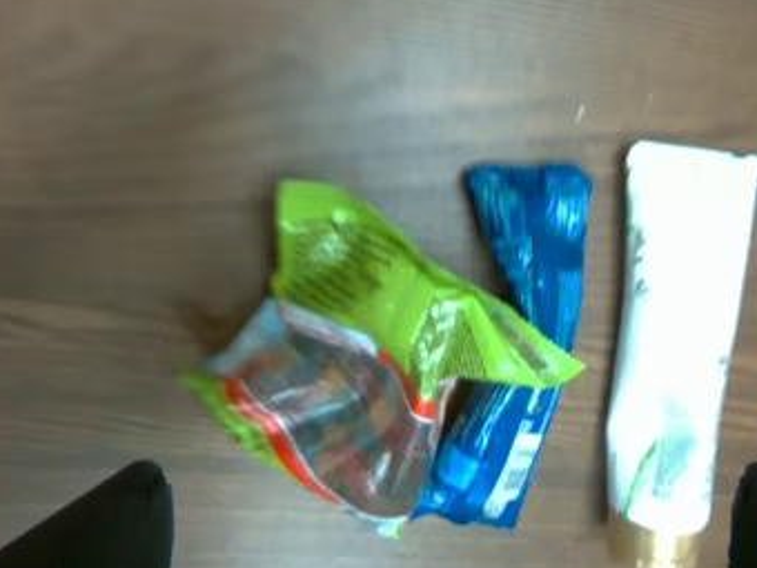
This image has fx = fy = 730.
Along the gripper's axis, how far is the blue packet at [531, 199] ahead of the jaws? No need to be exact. In the gripper's forward direction, the gap from the tips to the blue packet at [531, 199] measures 24 cm.
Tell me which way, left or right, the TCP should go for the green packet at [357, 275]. The side of the gripper that the green packet at [357, 275] is on is the left.
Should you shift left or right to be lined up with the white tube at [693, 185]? The lateral correction needed for the white tube at [693, 185] is to the right.
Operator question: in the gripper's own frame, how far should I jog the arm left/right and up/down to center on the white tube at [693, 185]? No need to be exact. The in-plane displacement from the gripper axis to the white tube at [693, 185] amounts to 13 cm right and 6 cm down.
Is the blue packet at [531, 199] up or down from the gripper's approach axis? In the end effector's frame, pointing straight at the blue packet at [531, 199] requires the gripper to move down.
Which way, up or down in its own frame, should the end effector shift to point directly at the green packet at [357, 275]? In the tool frame, pointing straight at the green packet at [357, 275] requires the gripper to move down.
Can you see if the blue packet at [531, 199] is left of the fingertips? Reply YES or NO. NO
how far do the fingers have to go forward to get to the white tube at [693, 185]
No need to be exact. Along where the gripper points, the separation between its tips and the white tube at [693, 185] is 27 cm.
